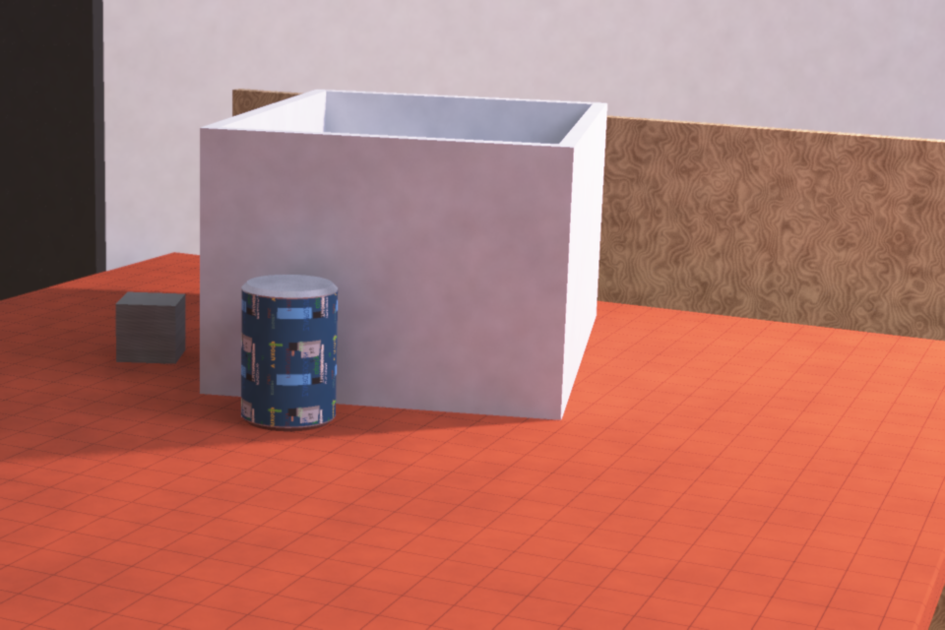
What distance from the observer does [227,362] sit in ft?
4.47

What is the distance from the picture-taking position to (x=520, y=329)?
1.32 metres

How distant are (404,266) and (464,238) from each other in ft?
0.18

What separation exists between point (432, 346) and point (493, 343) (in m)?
0.05

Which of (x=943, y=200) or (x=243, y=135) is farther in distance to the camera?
(x=943, y=200)

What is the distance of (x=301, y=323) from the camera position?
125.4 cm

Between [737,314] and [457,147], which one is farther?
[737,314]

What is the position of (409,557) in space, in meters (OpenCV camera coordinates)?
(-0.038, 0.149, 1.020)

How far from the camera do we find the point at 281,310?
4.099ft

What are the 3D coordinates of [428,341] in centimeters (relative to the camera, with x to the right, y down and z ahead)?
(-3.5, 2.1, 133.4)

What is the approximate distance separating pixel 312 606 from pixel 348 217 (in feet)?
1.49

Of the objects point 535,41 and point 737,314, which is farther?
point 535,41

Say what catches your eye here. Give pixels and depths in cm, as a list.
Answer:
- can [288, 351]: 125.6 cm

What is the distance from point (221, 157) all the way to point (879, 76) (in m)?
4.72

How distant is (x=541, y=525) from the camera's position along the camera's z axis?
1087mm

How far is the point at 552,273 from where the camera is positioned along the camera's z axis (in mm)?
1308

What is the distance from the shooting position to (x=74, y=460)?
118.6 centimetres

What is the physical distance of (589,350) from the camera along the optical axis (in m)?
1.57
